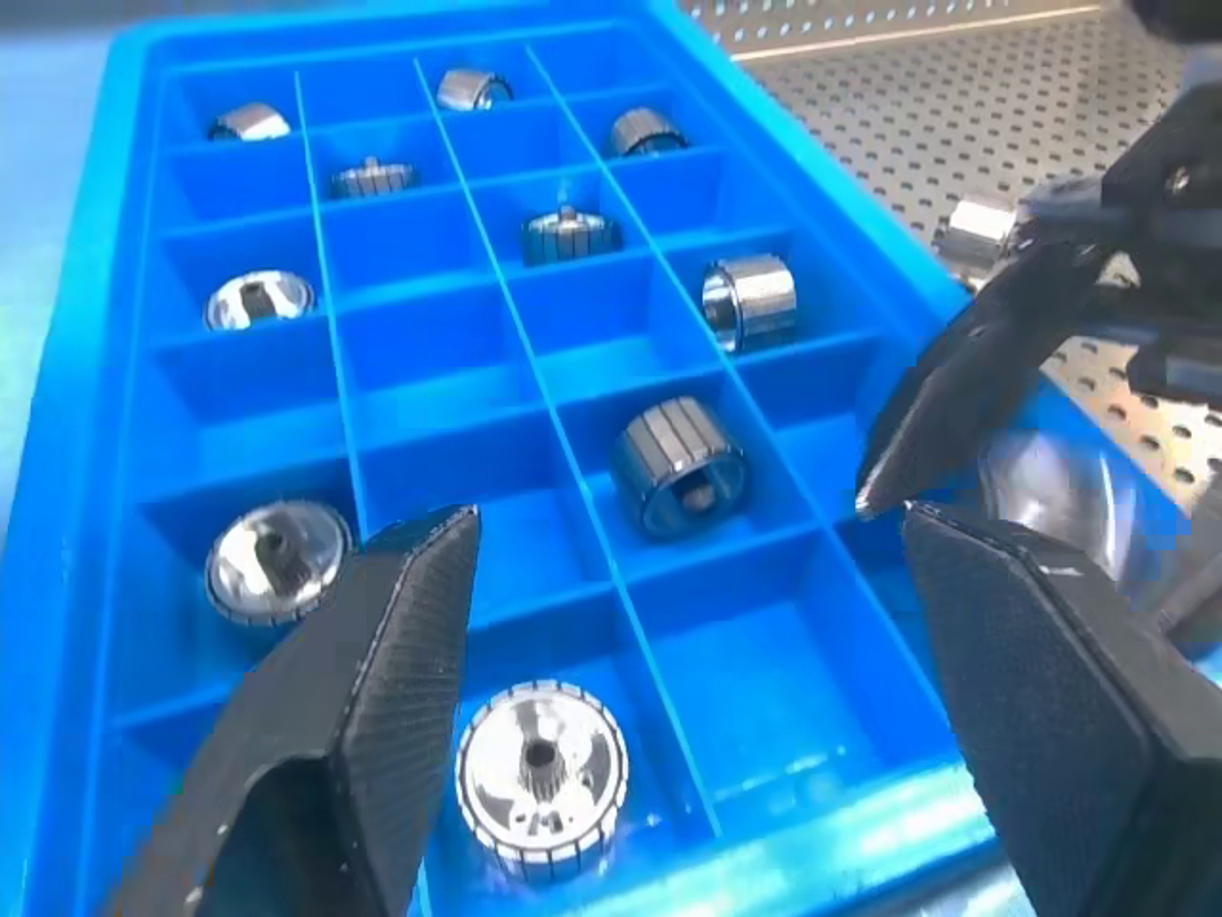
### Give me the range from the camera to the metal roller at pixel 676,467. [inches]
7.5 in

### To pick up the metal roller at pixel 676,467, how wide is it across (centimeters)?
3.3 cm

